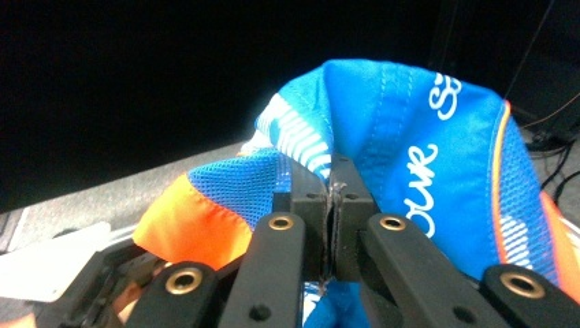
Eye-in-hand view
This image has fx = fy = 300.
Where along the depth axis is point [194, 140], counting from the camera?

Roughly 1215 millimeters.

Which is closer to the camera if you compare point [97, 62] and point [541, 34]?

That's point [97, 62].

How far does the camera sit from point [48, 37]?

Approximately 793 millimeters.

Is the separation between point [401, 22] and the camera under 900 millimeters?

no

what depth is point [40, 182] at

1091 millimeters or so.

